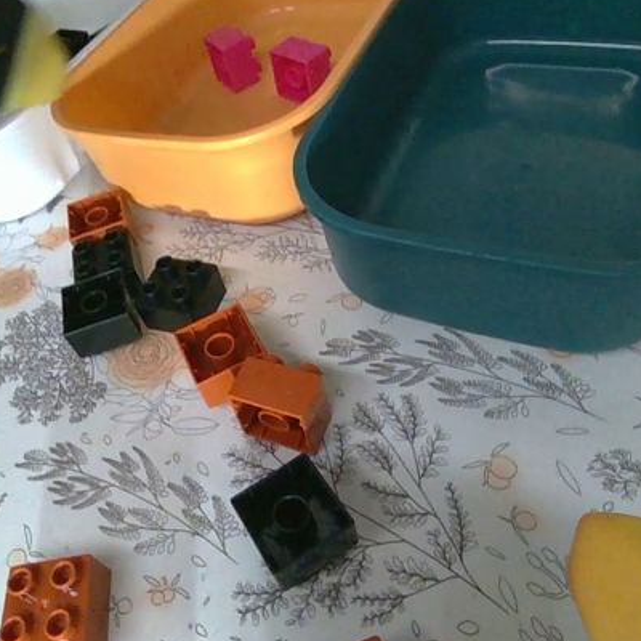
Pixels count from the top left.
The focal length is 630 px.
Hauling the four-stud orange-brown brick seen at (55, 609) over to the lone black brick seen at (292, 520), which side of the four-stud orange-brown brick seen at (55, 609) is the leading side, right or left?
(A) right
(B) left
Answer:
A
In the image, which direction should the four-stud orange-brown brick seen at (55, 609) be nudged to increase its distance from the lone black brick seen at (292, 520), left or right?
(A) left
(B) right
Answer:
A
